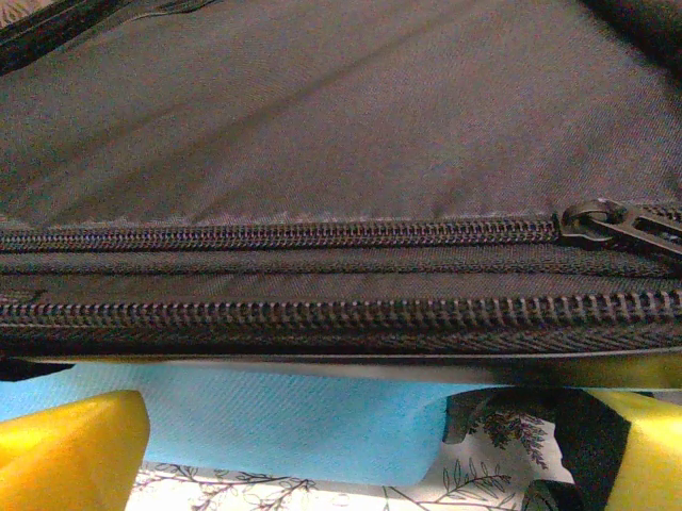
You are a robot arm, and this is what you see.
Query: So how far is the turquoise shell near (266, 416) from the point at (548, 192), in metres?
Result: 0.092 m
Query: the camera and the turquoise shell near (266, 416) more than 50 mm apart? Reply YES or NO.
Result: YES
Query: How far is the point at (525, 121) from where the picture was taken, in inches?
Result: 4.9 in
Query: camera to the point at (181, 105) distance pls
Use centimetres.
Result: 16.8 cm
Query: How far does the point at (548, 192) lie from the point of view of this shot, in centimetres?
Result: 10.4 cm
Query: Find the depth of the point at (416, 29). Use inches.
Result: 7.8 in
